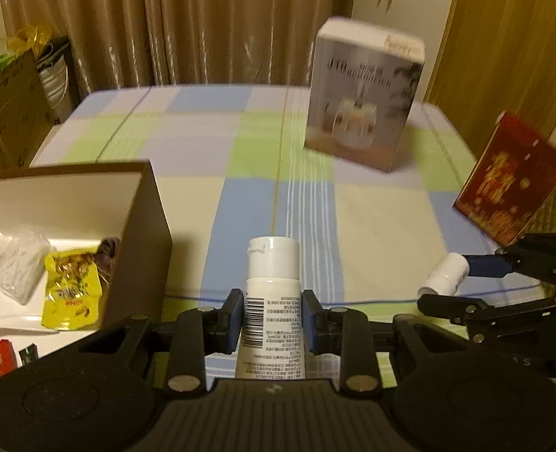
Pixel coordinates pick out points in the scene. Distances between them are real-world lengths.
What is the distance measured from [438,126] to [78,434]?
2.214ft

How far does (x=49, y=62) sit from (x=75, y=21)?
21.1 cm

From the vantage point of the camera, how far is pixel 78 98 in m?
1.123

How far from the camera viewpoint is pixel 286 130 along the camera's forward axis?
1.563ft

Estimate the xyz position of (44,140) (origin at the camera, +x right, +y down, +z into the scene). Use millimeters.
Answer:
(-959, -350, 935)

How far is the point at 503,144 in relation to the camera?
0.908 ft

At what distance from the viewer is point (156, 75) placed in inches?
45.28

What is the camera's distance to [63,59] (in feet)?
2.983

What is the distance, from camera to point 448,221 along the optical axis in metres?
0.377

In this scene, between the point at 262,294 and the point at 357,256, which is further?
the point at 357,256

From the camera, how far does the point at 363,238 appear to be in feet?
1.147

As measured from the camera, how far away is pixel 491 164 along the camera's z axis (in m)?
0.302

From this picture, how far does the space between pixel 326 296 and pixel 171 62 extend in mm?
1227

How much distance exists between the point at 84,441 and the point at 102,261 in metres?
0.268

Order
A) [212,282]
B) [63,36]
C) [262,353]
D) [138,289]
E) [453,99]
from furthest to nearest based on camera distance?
1. [63,36]
2. [453,99]
3. [212,282]
4. [138,289]
5. [262,353]

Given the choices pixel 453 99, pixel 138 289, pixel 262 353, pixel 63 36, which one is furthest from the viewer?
pixel 63 36

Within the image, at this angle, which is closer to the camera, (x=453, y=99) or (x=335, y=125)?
(x=335, y=125)

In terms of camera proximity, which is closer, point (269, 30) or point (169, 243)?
point (169, 243)

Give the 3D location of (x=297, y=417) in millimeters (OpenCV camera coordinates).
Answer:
(4, 38, 51)

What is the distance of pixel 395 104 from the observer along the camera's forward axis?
327 mm

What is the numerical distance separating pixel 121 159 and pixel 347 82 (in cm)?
33.8

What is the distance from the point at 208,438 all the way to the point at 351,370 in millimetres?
37

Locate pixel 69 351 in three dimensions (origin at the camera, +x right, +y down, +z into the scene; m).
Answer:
(-0.055, 0.033, 0.061)
